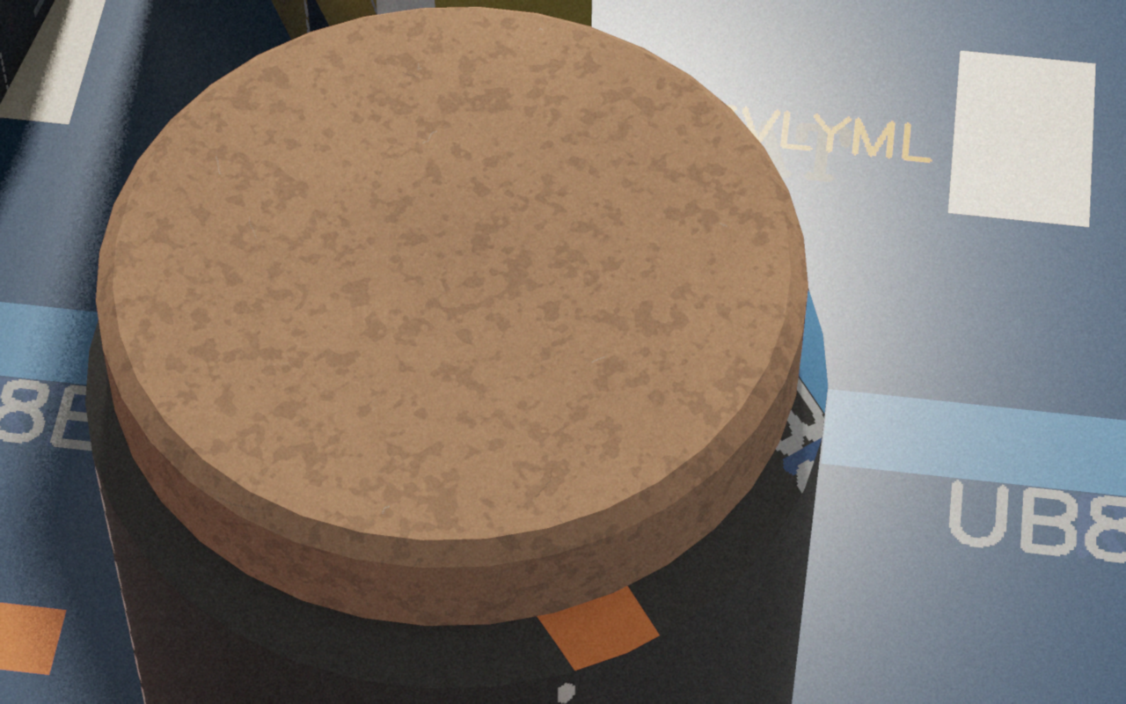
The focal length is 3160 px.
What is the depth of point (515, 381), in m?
0.33
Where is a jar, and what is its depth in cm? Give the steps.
Position in the image: (458, 378)
Edges: (89, 355), (824, 355)
Size in pixels = 824 - 89 = 735 px
True size: about 8.2 cm
Distance = focal length * true size / size in pixels = 3160 * 8.2 / 735 = 35.3 cm
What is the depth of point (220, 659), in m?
0.34
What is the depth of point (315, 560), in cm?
32.0
